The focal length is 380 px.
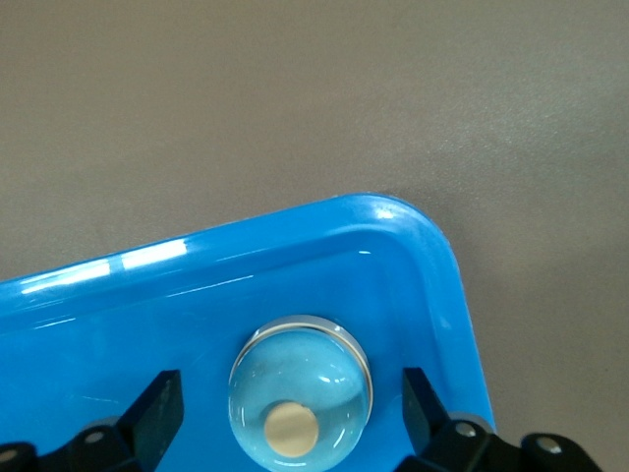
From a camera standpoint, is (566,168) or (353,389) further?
(566,168)

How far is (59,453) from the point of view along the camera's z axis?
10.3cm

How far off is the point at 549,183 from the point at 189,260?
160 mm

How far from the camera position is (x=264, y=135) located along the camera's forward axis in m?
0.179

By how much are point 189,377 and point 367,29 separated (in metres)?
0.184

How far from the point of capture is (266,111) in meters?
0.178

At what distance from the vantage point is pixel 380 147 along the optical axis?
0.574ft

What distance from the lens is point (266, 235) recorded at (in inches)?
5.78

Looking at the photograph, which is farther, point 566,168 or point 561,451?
point 566,168

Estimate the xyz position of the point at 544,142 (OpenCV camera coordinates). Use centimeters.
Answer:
(10.3, -4.3, 17.0)

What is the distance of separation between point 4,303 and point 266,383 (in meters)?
0.110

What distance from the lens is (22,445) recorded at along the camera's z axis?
10.0 centimetres

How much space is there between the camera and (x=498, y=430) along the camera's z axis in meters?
0.177

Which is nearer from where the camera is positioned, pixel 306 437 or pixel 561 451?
pixel 561 451

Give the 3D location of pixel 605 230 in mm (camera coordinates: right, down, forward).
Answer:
(130, -3, 170)

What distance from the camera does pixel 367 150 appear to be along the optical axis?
175 millimetres

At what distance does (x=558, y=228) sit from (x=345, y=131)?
4.20 inches
